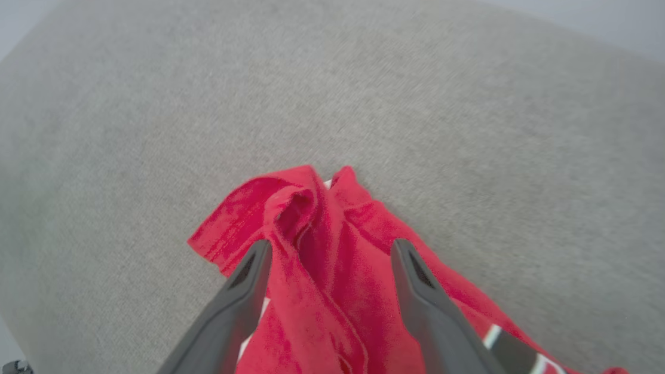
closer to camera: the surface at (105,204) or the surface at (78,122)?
The surface at (105,204).

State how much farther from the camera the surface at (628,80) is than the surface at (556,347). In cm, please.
6.5 cm.

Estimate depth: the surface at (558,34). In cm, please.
23.8 cm.

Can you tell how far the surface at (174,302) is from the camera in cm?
19.1 cm.

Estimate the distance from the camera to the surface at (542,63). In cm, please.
22.7 cm.

